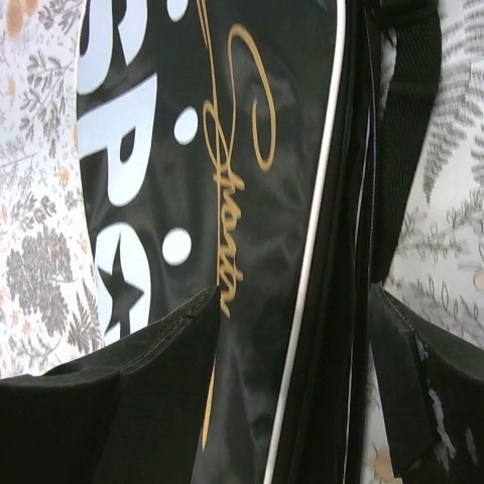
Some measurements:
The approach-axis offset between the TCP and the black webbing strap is 96 mm.
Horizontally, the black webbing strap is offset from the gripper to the right.
